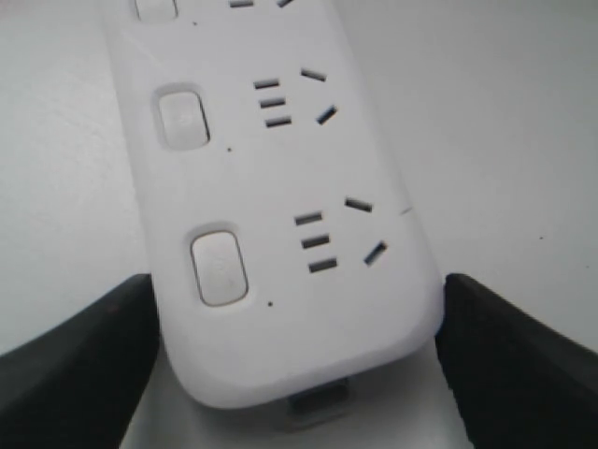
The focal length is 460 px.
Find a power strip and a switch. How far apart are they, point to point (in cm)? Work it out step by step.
Power strip: pixel (279, 177), depth ~ 10.8 cm
Switch: pixel (218, 267), depth ~ 9.9 cm
Offset across the image ~ 2.4 cm
Depth offset = 10.8 - 9.9 = 0.9 cm
Distance = sqrt(offset across the image**2 + depth offset**2) = sqrt(2.4**2 + 0.9**2) = 2.6 cm
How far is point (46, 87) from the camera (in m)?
0.149
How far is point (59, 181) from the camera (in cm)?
13.9
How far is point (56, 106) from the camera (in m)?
0.147
